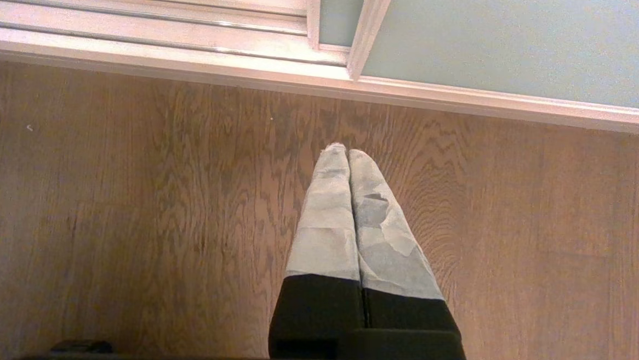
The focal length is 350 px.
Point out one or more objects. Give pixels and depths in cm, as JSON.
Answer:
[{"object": "sliding wardrobe door", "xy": [507, 45], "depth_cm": 37.5}]

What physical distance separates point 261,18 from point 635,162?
0.673 metres

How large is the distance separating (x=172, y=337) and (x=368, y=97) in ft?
1.639

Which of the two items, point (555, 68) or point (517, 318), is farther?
point (517, 318)

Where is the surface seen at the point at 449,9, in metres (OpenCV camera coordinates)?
(0.118, -0.156, 0.320)

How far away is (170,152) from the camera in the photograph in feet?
1.878

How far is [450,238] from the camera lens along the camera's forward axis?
593 mm

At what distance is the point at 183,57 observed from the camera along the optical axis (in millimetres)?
518

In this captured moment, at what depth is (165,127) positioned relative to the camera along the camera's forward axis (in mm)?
574

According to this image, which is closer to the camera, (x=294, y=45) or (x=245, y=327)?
(x=294, y=45)

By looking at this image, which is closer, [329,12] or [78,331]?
[329,12]

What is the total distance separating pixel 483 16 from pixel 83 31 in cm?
53.8

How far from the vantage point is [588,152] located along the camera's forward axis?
0.610m

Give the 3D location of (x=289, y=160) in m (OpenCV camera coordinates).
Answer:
(-0.050, -0.032, 0.581)

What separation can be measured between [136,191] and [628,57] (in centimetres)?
67.4

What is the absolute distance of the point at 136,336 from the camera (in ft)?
1.835

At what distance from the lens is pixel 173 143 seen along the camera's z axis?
0.573m

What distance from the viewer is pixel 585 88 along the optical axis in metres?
0.461
